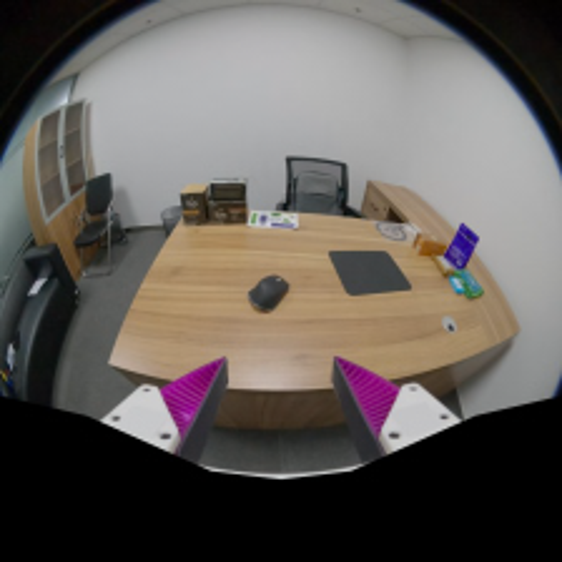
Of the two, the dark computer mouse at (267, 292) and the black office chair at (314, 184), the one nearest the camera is the dark computer mouse.
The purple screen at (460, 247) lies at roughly 0.72 m from the camera.
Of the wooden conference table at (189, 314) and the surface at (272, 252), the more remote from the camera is the surface at (272, 252).
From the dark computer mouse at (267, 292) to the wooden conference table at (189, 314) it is 0.20 m.
